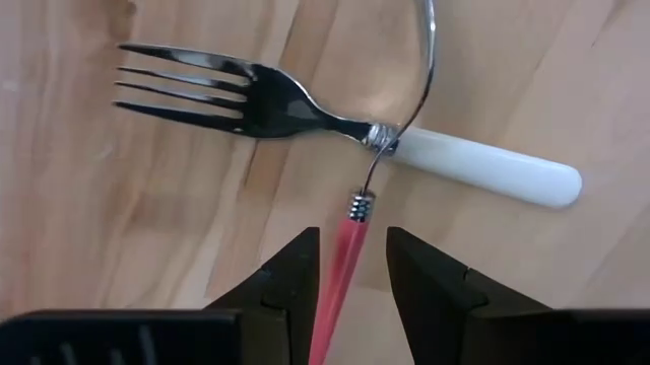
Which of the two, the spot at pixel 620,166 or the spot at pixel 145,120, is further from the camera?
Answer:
The spot at pixel 620,166.
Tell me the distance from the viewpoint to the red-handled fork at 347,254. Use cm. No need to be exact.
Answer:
13 cm.
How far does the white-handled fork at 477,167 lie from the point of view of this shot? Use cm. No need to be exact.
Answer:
13 cm.
